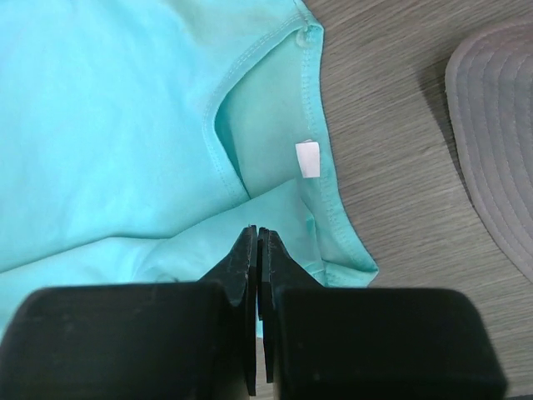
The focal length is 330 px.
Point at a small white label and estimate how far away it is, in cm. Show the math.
Location: (308, 150)
Endpoints: (307, 140), (307, 177)
Apparent size = 177 - 140 = 37 px
Actual size ≈ 2.6 cm
Depth = focal length · actual size / apparent size = 330 · 2.6 / 37 = 23.2 cm
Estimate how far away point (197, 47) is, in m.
0.247
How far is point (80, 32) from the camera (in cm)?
27.5
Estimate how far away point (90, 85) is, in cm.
28.0
